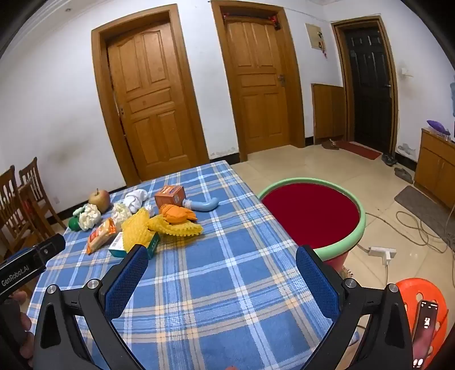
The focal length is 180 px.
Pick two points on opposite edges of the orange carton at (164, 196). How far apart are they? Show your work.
Physical size ≈ 6.4 cm
Edge pixels: (154, 198), (185, 194)
Size in the image = √((185 - 154)² + (198 - 194)²) = 31 px
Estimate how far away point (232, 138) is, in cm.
189.2
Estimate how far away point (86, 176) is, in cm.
155.6
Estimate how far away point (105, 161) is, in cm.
157.3
